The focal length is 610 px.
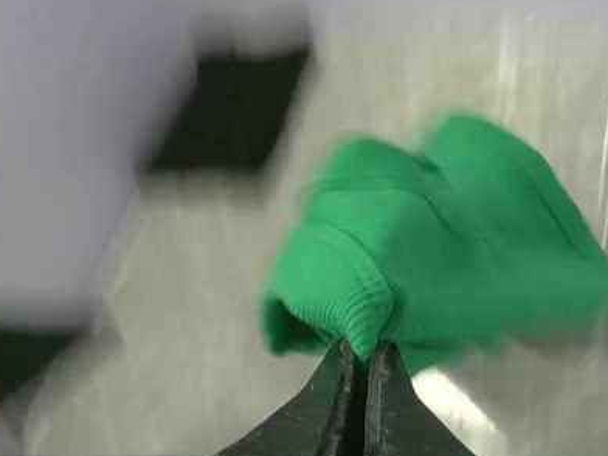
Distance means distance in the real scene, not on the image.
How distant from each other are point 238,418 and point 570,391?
337 millimetres

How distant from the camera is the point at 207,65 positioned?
92.6cm

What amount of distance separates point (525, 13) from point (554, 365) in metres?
0.353

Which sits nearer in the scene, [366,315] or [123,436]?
[366,315]

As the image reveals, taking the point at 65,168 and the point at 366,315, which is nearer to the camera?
the point at 366,315

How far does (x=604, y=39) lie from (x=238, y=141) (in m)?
0.447

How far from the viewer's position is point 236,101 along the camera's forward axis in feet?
2.777

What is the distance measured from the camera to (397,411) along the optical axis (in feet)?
0.307

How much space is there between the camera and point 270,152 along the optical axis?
0.776 metres

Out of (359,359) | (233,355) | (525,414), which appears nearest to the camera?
(359,359)

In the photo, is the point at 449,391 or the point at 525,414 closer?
the point at 525,414

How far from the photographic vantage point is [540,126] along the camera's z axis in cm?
60.1

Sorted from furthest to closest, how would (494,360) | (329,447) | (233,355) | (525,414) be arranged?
(233,355)
(494,360)
(525,414)
(329,447)

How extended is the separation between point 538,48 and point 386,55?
0.195m

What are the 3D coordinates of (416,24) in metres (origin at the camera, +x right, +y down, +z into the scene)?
(0.129, -0.231, 0.700)

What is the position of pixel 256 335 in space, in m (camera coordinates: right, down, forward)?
(-0.050, 0.118, 0.672)

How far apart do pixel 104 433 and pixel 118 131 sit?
394 mm

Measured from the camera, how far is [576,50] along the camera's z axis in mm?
606

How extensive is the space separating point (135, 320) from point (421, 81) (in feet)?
1.479

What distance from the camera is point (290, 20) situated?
2.653 feet

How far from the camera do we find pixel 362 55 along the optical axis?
782 mm

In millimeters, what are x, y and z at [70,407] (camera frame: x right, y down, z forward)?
(-284, 221, 773)

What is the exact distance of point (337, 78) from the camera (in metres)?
0.787
